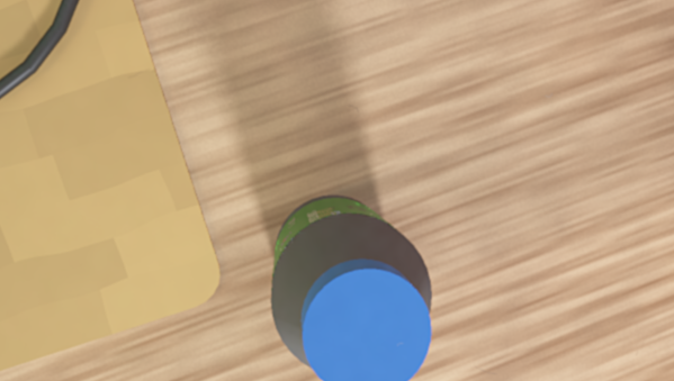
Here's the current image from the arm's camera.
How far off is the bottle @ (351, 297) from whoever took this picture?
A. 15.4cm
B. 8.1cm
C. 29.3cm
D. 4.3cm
A
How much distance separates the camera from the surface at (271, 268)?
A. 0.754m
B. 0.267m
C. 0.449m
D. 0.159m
B
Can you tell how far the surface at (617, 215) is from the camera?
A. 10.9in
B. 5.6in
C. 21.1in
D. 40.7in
A
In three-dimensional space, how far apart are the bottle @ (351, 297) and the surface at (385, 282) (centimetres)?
0.8cm
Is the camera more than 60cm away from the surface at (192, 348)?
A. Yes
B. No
B
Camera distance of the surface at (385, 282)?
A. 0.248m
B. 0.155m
B
